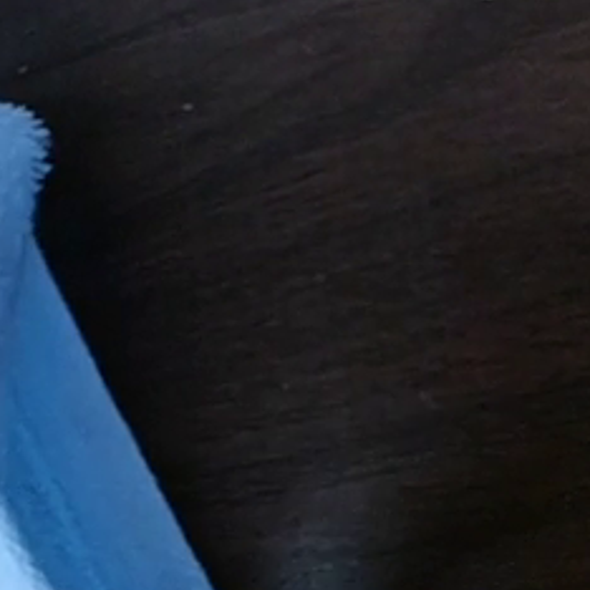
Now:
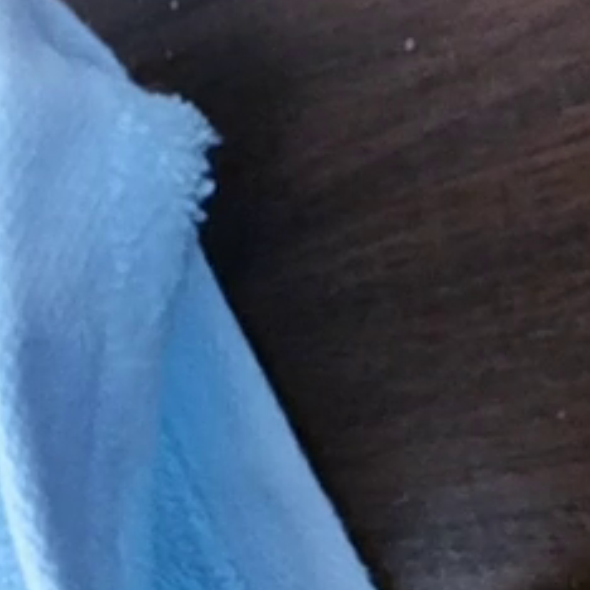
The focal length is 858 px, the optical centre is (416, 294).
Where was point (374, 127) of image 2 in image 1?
[160, 169]
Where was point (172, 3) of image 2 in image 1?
[21, 69]
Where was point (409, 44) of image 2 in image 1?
[188, 106]
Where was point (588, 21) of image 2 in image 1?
[314, 90]
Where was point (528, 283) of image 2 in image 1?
[262, 286]
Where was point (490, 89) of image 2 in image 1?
[242, 142]
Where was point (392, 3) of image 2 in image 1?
[178, 75]
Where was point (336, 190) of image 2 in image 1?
[131, 216]
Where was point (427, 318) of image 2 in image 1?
[191, 313]
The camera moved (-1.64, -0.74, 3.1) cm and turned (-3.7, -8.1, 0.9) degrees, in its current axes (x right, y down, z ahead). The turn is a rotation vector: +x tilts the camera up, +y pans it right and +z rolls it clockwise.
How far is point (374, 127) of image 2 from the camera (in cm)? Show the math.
In image 1: (160, 169)
Lens distortion: too large to triangulate
Depth ≈ 9.6 cm
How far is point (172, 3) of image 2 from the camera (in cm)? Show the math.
In image 1: (21, 69)
Lens distortion: too large to triangulate
Depth ≈ 10.8 cm
